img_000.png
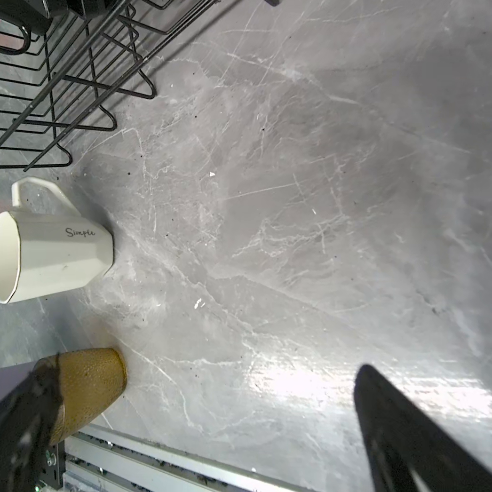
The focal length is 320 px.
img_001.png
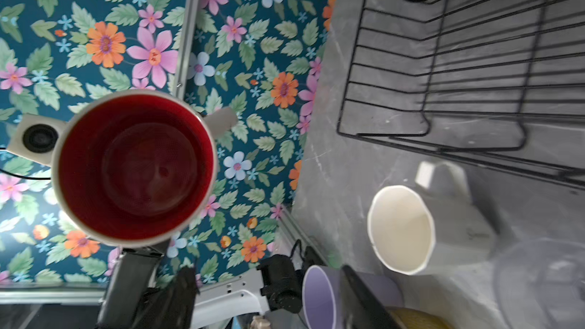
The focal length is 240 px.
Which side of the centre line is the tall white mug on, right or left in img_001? right
